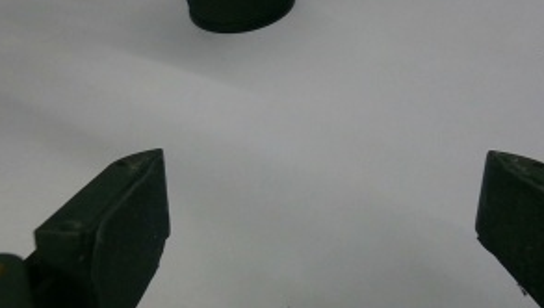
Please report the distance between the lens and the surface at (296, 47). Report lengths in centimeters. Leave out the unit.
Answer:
26.8
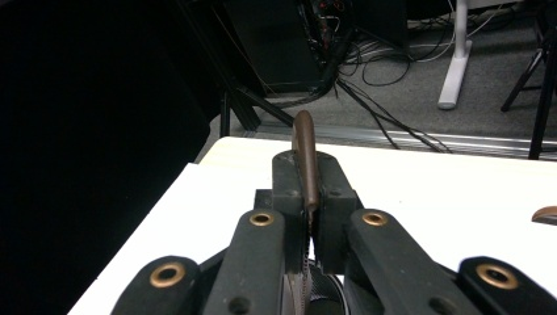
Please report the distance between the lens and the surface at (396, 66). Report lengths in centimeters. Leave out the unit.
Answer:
160.2
